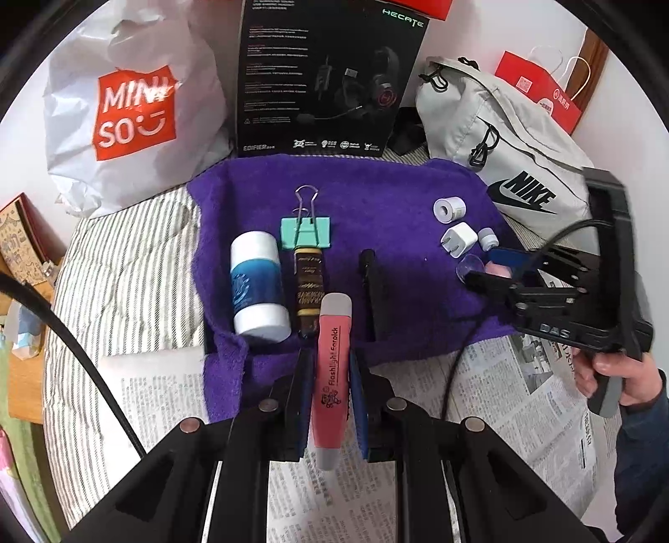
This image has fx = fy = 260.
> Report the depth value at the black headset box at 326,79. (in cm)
It's 22.0 cm away.
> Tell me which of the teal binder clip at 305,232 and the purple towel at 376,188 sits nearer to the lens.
That's the teal binder clip.
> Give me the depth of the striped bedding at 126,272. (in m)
Somewhere near 0.181 m.
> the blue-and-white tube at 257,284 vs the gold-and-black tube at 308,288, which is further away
The gold-and-black tube is farther.
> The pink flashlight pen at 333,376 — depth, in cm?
Depth: 11.2 cm.
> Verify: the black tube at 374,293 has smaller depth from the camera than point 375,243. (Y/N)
Y
